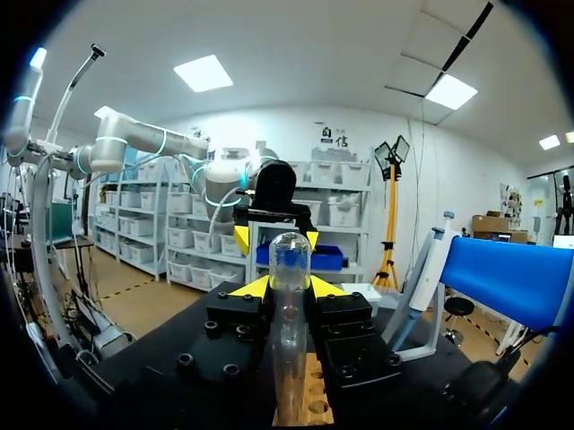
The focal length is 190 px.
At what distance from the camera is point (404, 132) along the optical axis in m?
2.215

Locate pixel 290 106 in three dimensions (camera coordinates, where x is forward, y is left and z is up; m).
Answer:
(2.415, 0.008, 1.471)

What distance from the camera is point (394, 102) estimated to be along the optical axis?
1.960 m

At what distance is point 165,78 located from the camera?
5.191 ft

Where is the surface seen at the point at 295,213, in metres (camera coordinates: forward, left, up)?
(0.340, -0.009, -0.008)

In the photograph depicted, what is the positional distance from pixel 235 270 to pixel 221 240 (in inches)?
15.36

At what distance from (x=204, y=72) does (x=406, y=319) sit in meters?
2.523

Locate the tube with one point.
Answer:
(290, 296)

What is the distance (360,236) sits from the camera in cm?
214.9

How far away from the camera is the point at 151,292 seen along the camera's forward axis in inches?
63.75

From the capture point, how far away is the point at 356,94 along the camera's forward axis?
6.521 feet

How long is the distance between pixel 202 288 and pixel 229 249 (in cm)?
60.6

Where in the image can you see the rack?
(309, 403)

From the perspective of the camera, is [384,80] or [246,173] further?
[384,80]

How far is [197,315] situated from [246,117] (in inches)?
105.01

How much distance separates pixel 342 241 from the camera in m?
2.269

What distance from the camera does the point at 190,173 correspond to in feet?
2.044

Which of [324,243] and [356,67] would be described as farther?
[324,243]

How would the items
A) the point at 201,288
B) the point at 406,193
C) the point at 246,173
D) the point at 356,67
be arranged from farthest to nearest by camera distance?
the point at 406,193
the point at 201,288
the point at 356,67
the point at 246,173
